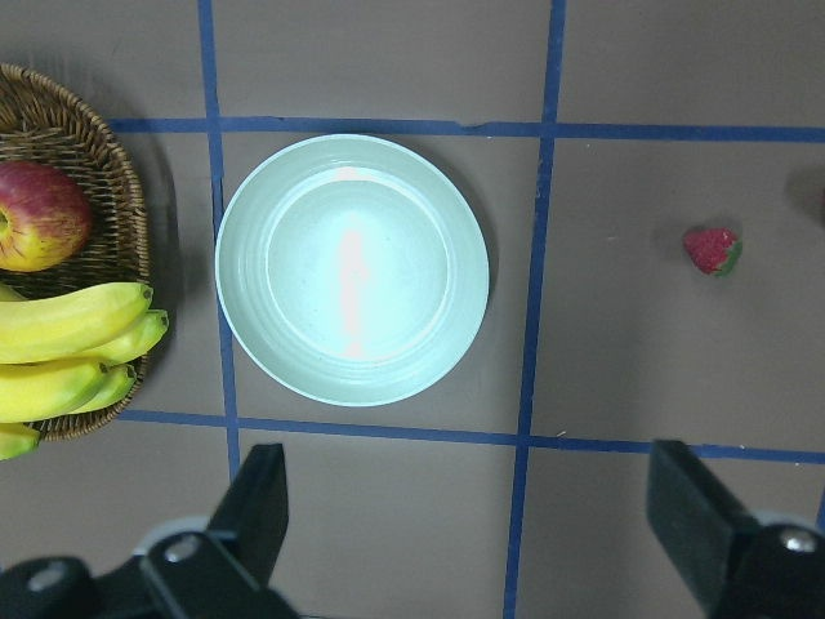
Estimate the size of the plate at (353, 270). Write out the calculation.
Physical size ≈ 19.6 cm
Edges: (215, 270), (487, 270)
Size in pixels = 487 - 215 = 272 px
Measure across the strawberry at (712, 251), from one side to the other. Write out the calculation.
Physical size ≈ 3.1 cm
Edges: (712, 228), (712, 274)
Size in pixels = 274 - 228 = 46 px
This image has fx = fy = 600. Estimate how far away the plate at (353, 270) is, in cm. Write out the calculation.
Depth = focal length * physical size / size in pixels = 600 * 19.6 / 272 = 43.2 cm
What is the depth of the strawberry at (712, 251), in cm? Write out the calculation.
Depth = focal length * physical size / size in pixels = 600 * 3.1 / 46 = 40.4 cm
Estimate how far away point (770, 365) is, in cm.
44.3
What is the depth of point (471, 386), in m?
0.469
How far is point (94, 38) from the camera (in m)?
0.427
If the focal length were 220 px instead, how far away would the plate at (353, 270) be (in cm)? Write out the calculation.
Depth = focal length * physical size / size in pixels = 220 * 19.6 / 272 = 15.9 cm
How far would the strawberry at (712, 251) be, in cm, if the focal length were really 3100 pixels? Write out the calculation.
Depth = focal length * physical size / size in pixels = 3100 * 3.1 / 46 = 208.9 cm
